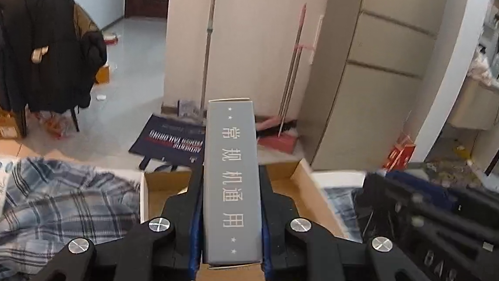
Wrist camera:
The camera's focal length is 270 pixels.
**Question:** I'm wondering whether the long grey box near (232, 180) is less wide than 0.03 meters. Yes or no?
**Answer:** yes

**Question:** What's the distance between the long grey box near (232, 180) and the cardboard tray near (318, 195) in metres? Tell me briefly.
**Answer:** Just about 0.308 meters.

